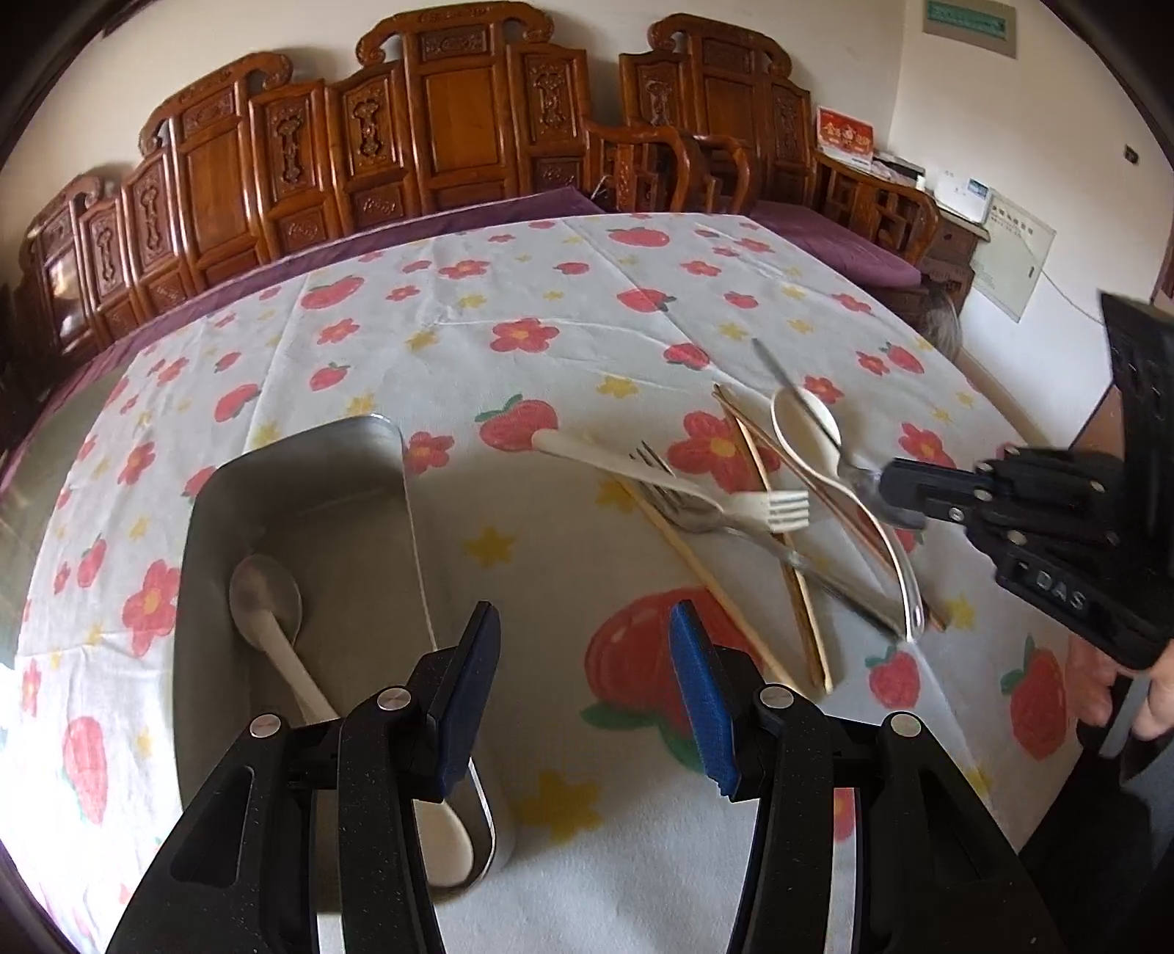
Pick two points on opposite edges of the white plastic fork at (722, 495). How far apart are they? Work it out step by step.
Actual size ≈ 14.5 cm
Edge pixels: (564, 458), (809, 516)
Size in pixels = √((809 - 564)² + (516 - 458)²) = 252 px
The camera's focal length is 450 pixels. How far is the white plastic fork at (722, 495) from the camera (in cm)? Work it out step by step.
Distance = focal length × actual size / size in pixels = 450 × 14.5 / 252 = 25.9 cm
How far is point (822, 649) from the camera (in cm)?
18.6
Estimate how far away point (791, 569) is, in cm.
21.3
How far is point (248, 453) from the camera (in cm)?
18.5
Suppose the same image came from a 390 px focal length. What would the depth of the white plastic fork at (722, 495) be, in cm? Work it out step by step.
Distance = focal length × actual size / size in pixels = 390 × 14.5 / 252 = 22.4 cm
